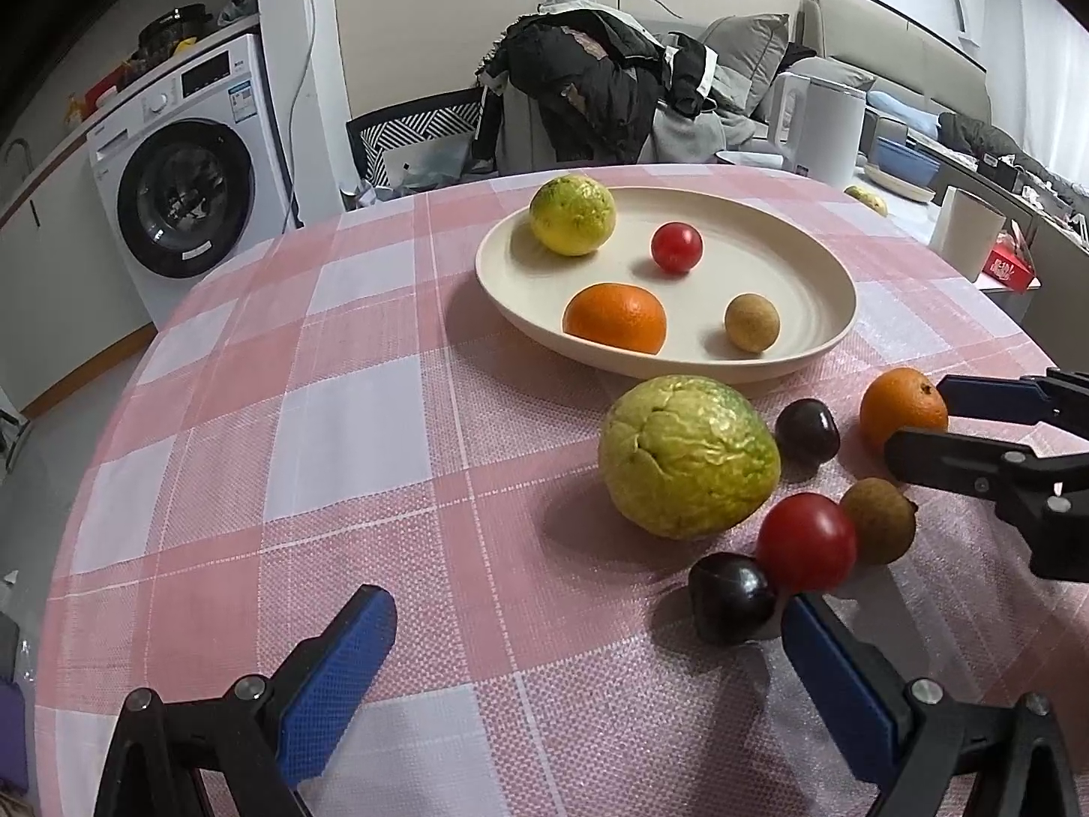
Suppose a toy car drives from the red tomato at 806,536 straight to the photo's left side. Does it have to cross the middle of the photo?
=> Yes.
Sweeping your eyes across from the left edge, would the wide cream plate at 756,251 be seen after or before the midpoint?
=> After.
Adding atmospheric haze in post, where far objects fade toward gray, which of the mottled green fruit at 689,458 or the white kettle would fade more toward gray?
=> The white kettle.
Would the white kettle have a bigger row number than the mottled green fruit at 689,458 in an image array where row 0 is the top?
=> No.
Pulled directly away from the camera, would the white kettle lead the way ahead of the mottled green fruit at 689,458?
=> Yes.
With y pointing up, when moving the mouse from the white kettle to the red tomato at 806,536, is the vertical offset positive or negative?
=> Negative.
